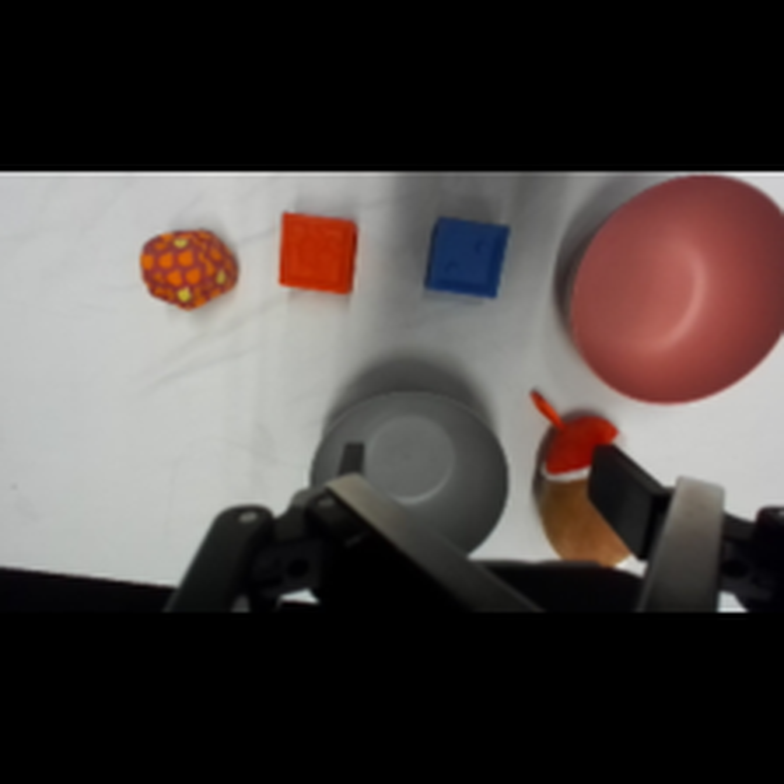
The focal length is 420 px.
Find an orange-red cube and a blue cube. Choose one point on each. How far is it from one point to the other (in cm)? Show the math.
Orange-red cube: at (320, 253), depth ~ 33.5 cm
Blue cube: at (467, 257), depth ~ 33.7 cm
Gap in the image plane ~ 11.7 cm
Depth gap = 33.7 - 33.5 = 0.2 cm
Distance = sqrt(gap in the image plane**2 + depth gap**2) = sqrt(11.7**2 + 0.2**2) = 11.7 cm
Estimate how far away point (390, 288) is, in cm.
39.0
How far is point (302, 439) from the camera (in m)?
0.428
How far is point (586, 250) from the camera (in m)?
0.324
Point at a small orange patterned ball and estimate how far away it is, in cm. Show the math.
Location: (190, 267)
Edge pixels: (189, 232), (189, 309)
Span in the image = 309 - 232 = 77 px
Real span ~ 6.0 cm
Distance from the camera = focal length * real span / span in the image = 420 * 6.0 / 77 = 32.7 cm
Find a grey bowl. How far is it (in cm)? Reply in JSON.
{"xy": [411, 460], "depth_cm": 42.6}
